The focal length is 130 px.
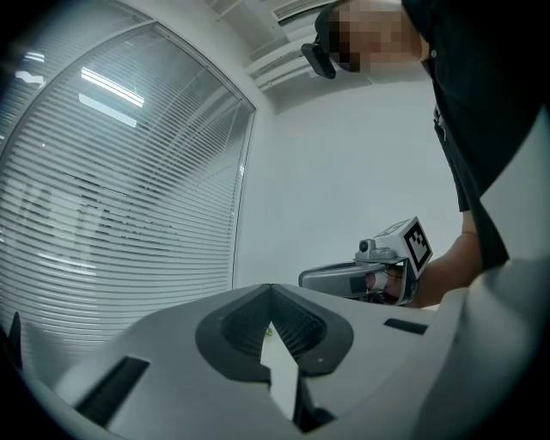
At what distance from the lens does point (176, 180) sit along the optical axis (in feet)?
1.491

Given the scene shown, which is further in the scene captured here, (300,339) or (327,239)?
(327,239)

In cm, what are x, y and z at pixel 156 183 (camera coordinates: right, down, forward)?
(-45.0, -14.1, 38.5)

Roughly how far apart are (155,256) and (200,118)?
0.692 m

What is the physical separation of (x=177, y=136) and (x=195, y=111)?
0.201 m

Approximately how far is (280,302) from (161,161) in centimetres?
62.5

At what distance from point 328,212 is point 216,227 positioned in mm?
596

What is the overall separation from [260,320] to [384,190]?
0.834m

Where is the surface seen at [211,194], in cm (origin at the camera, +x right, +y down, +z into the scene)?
(-31.5, -12.9, 60.8)

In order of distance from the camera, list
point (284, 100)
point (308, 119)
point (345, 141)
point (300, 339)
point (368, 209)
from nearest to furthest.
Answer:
1. point (300, 339)
2. point (368, 209)
3. point (345, 141)
4. point (308, 119)
5. point (284, 100)

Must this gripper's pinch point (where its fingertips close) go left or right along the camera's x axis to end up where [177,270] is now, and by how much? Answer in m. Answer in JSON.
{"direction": "left", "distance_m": 0.399}

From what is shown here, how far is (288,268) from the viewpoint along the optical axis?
2.262 ft

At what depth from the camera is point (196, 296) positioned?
0.476 metres

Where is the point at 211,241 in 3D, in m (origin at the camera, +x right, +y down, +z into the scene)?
(-0.306, 0.101, 0.592)

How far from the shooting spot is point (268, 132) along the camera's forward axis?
100.0 cm

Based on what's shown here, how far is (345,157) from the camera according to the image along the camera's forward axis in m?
0.711

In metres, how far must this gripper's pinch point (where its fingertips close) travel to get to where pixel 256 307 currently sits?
0.036

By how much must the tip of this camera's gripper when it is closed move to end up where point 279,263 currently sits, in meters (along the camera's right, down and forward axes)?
(0.021, 0.192, 0.604)

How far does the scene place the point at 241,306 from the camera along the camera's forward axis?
68mm

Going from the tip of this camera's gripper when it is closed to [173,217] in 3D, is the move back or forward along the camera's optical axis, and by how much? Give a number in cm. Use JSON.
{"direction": "forward", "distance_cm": 33.2}

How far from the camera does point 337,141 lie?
75.7cm

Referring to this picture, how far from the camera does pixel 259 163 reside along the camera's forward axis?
2.929 feet

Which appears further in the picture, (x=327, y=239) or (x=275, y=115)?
(x=275, y=115)

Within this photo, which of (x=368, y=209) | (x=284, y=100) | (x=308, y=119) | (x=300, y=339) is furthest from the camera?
(x=284, y=100)

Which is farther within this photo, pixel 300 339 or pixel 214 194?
pixel 214 194

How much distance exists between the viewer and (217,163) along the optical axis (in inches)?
25.06

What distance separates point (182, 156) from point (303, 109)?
1.092 meters
